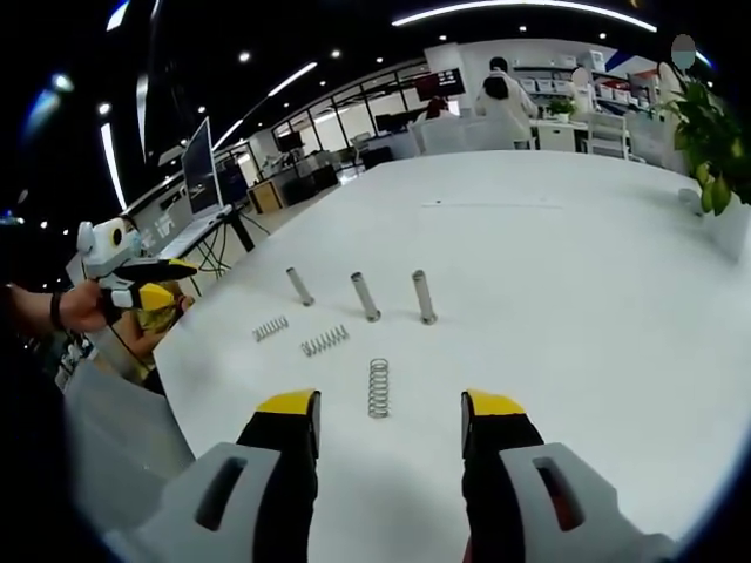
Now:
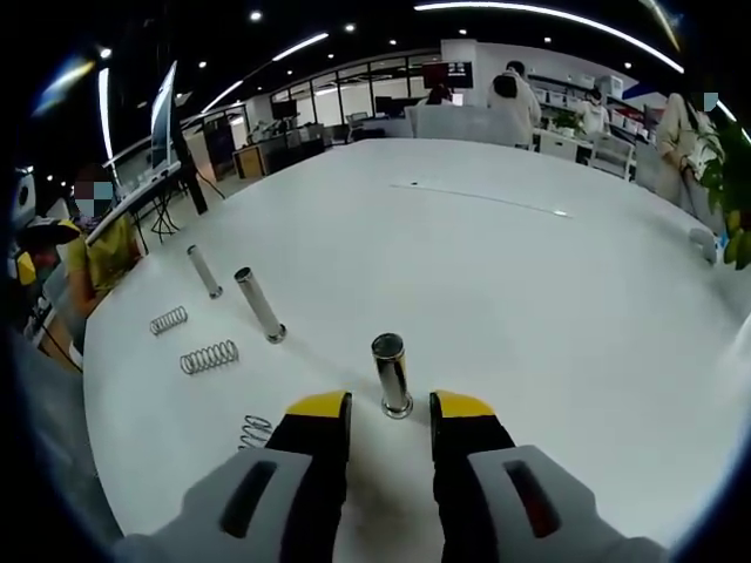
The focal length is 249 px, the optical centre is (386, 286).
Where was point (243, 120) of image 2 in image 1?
[249, 157]
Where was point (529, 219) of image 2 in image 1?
[529, 216]
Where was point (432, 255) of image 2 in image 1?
[464, 253]
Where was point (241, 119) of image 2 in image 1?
[247, 156]
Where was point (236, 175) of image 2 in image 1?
[253, 211]
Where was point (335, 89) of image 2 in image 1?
[333, 114]
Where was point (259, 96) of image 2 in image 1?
[261, 132]
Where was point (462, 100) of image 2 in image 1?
[458, 106]
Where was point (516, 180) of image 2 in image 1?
[518, 183]
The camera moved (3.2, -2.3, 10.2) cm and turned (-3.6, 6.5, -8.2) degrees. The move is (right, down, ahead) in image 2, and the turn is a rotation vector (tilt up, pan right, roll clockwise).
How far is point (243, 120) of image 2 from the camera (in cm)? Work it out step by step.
Same point in image 1: (249, 157)
Lens distortion: too large to triangulate
Estimated depth ≈ 426.0 cm
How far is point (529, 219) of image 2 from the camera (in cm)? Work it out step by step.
Same point in image 1: (529, 216)
Lens distortion: too large to triangulate
Estimated depth ≈ 27.2 cm
